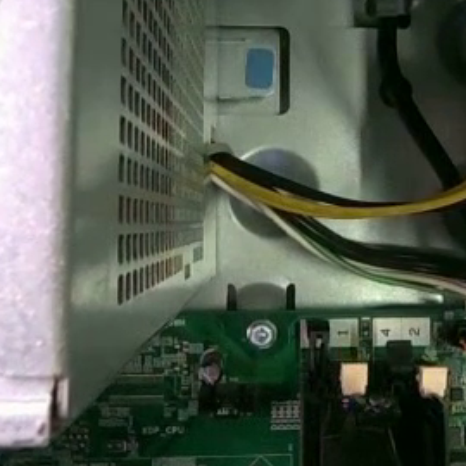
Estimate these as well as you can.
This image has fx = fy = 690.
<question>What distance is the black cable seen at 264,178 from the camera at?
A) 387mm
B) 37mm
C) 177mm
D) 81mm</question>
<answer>C) 177mm</answer>
